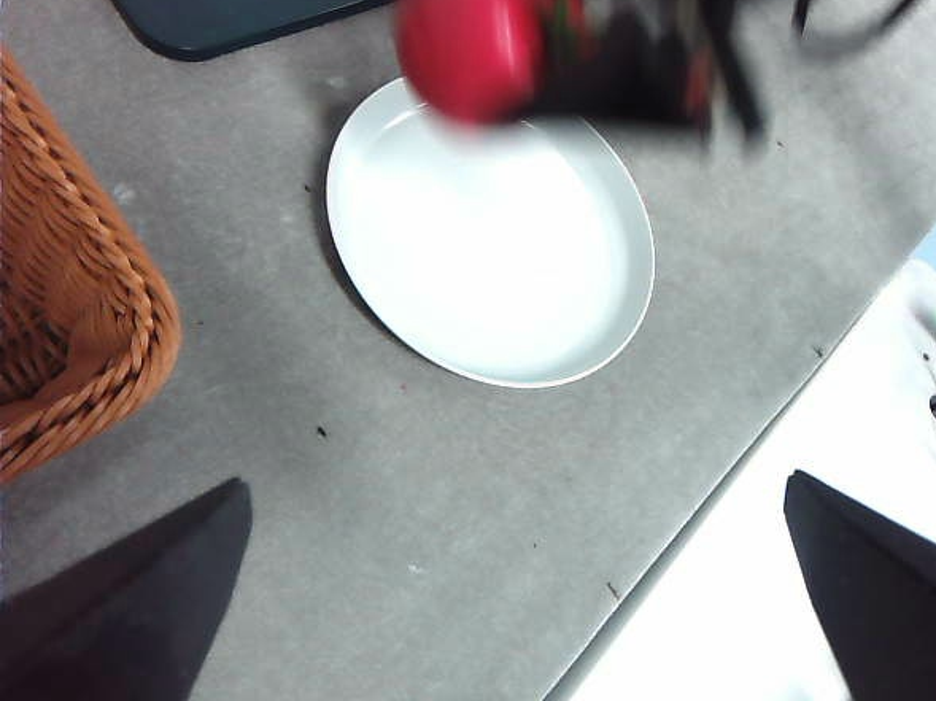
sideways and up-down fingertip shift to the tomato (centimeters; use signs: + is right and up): (-1, +8)
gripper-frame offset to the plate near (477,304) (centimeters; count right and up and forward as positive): (-2, -5, +25)
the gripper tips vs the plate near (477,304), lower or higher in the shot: lower
